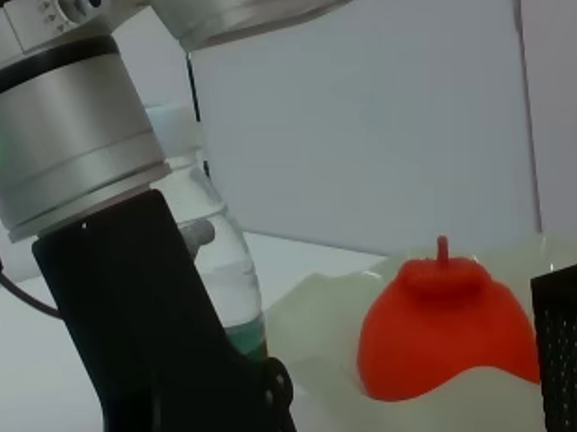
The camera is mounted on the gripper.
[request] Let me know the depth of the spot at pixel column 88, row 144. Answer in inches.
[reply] Somewhere near 12.9 inches.
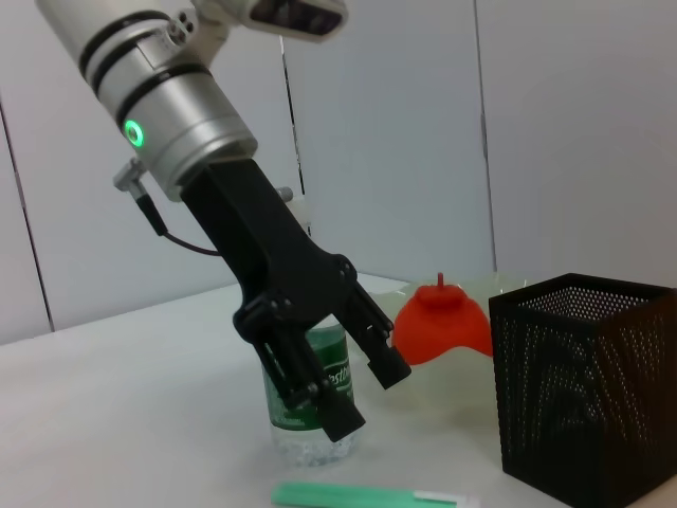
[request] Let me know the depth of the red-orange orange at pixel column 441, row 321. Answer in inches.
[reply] Somewhere near 21.0 inches.
